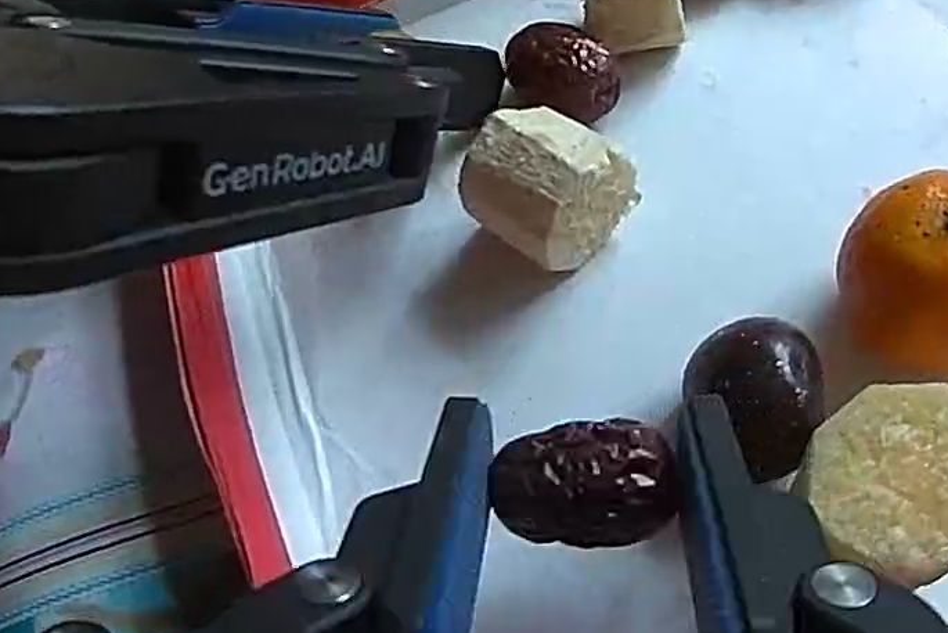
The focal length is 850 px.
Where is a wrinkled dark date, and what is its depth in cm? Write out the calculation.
Pixel: (598, 484)
Opposite edges: (578, 421), (587, 547)
Span in pixels = √((587 − 578)² + (547 − 421)²) = 126 px
True span ≈ 1.8 cm
Distance = focal length × true span / span in pixels = 850 × 1.8 / 126 = 12.1 cm
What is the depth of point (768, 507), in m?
0.091
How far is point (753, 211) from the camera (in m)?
0.178
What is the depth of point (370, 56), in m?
0.128
